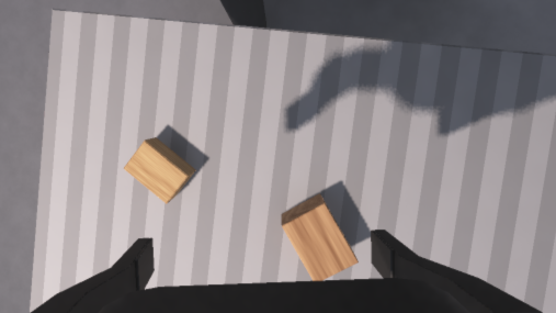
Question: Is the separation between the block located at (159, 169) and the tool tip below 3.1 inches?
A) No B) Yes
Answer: A

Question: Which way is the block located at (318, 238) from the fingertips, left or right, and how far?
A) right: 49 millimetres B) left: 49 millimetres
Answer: A

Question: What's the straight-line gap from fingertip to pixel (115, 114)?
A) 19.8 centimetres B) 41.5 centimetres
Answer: A

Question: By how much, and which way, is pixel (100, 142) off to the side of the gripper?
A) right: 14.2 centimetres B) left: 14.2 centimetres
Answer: B

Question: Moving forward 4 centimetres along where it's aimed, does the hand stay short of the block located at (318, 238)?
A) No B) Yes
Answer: B

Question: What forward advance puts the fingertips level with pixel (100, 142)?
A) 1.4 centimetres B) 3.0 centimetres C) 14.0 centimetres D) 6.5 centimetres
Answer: C

